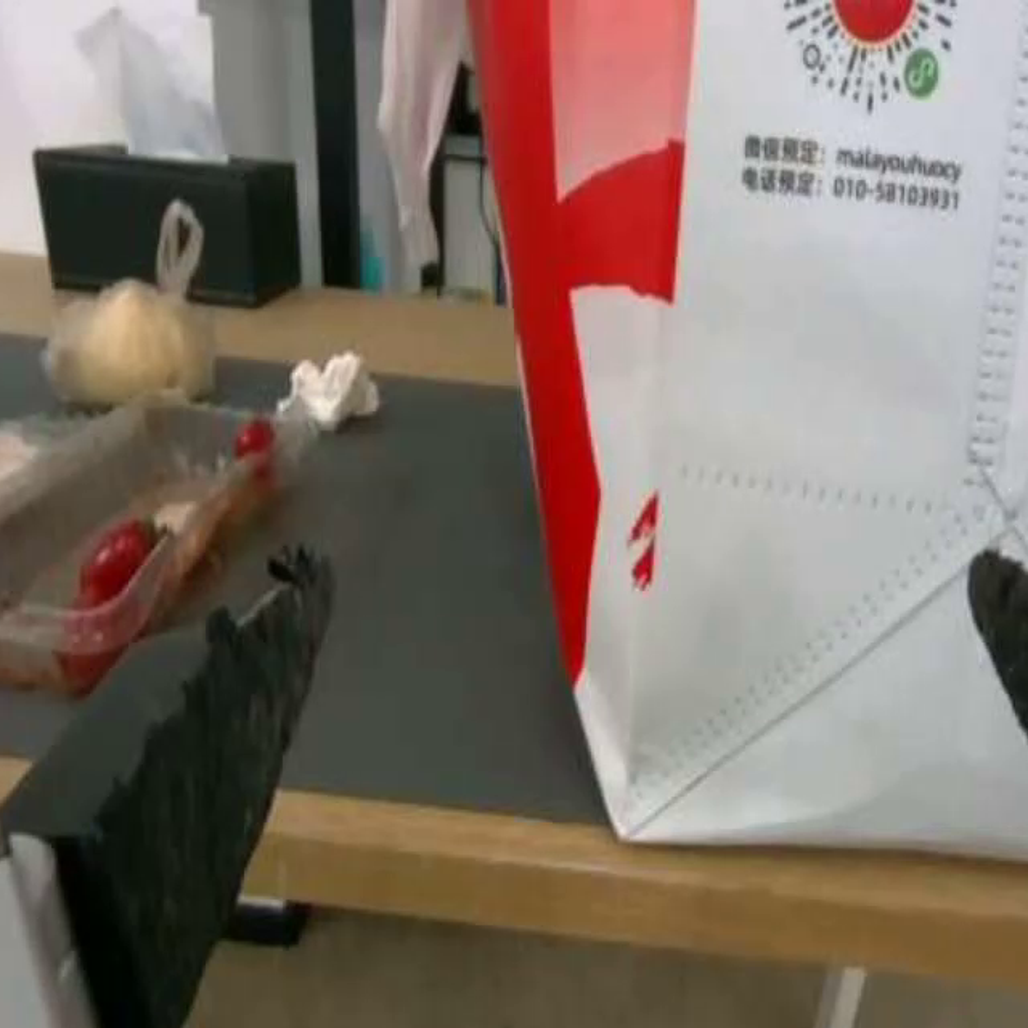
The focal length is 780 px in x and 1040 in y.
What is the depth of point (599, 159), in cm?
21.5
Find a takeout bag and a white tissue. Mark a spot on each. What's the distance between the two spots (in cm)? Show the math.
Takeout bag: pixel (893, 286), depth ≈ 20.2 cm
White tissue: pixel (331, 391), depth ≈ 49.3 cm
Gap in the image plane ≈ 24.7 cm
Depth gap = 49.3 − 20.2 = 29.1 cm
Distance = √(gap in the image plane² + depth gap²) = √(24.7² + 29.1²) = 38.2 cm
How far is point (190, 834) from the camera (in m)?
0.082
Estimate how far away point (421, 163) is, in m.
0.288
